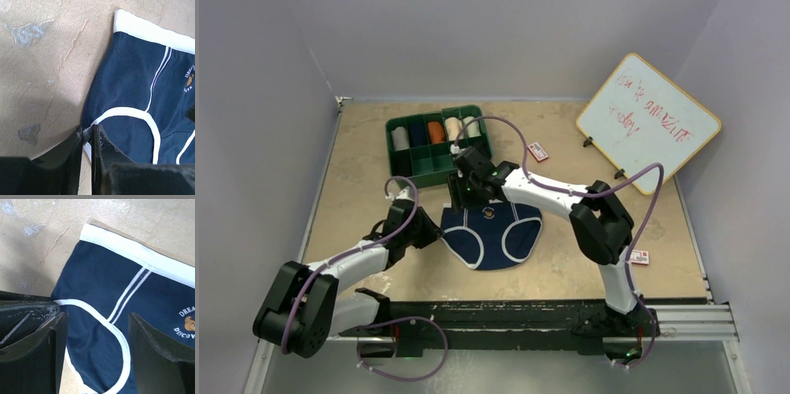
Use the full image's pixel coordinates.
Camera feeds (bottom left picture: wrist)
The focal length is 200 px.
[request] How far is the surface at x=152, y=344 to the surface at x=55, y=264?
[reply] around 16.0 cm
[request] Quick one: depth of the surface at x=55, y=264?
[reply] around 21.6 cm
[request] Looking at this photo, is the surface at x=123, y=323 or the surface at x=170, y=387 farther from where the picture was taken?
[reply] the surface at x=123, y=323
